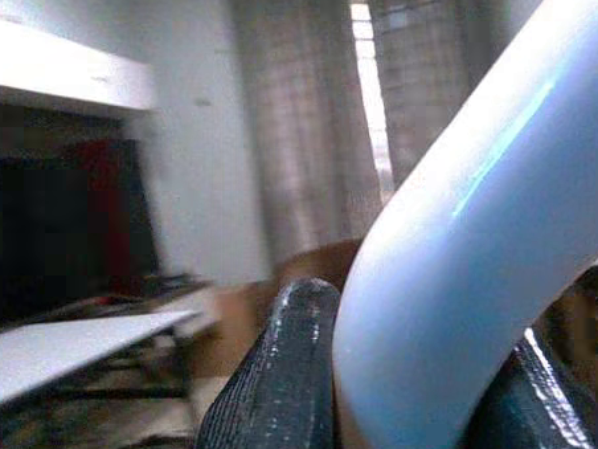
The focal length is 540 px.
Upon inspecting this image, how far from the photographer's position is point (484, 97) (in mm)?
62

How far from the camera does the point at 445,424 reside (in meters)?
0.062

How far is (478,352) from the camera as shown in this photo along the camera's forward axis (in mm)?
59

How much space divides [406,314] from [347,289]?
0.011m

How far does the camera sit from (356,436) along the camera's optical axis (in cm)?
6.5

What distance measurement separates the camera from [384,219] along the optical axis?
68 mm

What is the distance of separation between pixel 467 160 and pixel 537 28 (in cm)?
1.8

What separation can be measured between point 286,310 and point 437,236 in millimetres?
22

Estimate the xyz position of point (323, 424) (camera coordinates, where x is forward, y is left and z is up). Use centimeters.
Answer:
(5.5, -0.3, -2.1)

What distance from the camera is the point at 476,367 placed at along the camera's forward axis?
0.060 meters

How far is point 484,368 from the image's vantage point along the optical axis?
60 millimetres

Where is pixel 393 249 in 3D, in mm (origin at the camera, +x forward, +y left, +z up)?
(63, -11, -3)

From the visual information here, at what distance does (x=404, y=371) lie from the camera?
61mm

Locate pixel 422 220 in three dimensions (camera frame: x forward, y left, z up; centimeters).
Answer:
(6.1, -1.4, 0.0)

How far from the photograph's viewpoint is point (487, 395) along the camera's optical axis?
6.1cm
